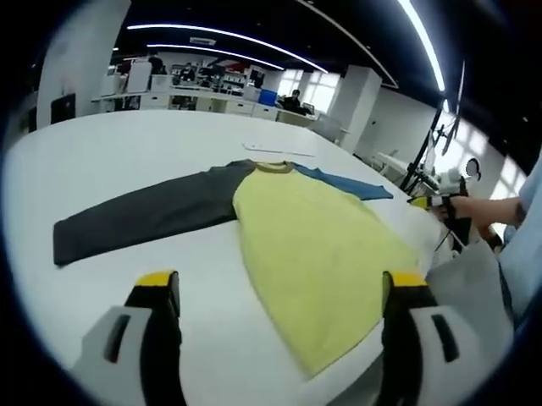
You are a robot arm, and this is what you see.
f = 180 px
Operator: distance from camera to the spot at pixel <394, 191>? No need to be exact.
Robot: About 68 centimetres.
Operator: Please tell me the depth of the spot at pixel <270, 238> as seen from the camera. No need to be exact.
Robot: About 26 centimetres.
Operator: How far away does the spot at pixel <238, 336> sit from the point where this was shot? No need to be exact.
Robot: About 13 centimetres.
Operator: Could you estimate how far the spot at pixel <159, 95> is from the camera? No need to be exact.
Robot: About 149 centimetres.
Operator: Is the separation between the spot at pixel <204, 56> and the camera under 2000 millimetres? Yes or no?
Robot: No.
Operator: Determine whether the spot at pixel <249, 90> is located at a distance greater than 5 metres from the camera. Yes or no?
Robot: No.
